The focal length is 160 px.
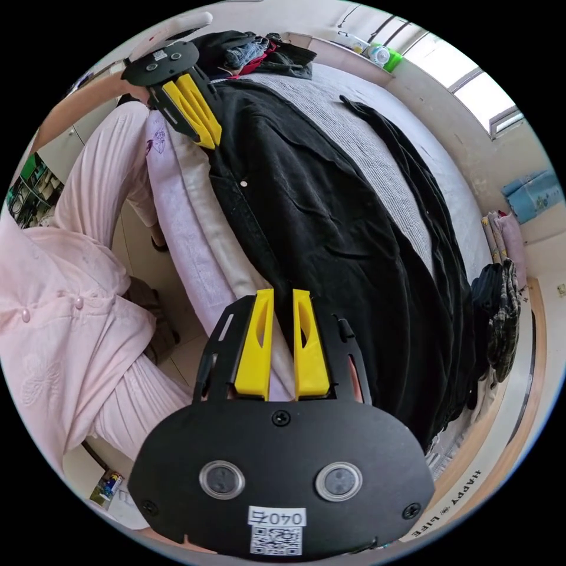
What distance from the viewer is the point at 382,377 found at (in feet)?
0.551

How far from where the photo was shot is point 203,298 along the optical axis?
148 millimetres

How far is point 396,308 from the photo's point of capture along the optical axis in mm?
167

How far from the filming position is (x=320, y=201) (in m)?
0.174

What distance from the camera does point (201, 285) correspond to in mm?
148

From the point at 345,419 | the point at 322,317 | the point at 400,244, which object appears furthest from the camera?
the point at 400,244

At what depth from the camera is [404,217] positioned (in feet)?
0.787

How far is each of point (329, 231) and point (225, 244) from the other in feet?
0.356

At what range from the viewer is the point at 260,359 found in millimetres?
70

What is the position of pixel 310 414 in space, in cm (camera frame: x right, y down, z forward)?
(0.9, 4.1, 4.5)

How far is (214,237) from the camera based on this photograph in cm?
14.9

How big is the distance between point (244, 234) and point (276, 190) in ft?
0.182

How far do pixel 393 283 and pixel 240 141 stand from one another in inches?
9.97

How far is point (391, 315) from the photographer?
0.553ft

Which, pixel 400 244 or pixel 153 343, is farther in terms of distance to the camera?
pixel 153 343

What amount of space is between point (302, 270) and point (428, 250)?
0.979 ft

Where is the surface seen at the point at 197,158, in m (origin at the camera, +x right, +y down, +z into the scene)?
(-0.109, -0.163, 0.152)

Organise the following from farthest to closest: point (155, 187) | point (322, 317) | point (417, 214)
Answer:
point (417, 214)
point (155, 187)
point (322, 317)

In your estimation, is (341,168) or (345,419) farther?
(341,168)

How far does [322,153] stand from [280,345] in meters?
0.253

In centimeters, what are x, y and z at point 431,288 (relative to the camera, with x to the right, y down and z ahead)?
(22.0, -0.1, 18.7)

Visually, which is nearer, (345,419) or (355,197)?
(345,419)

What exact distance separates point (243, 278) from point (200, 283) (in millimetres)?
44
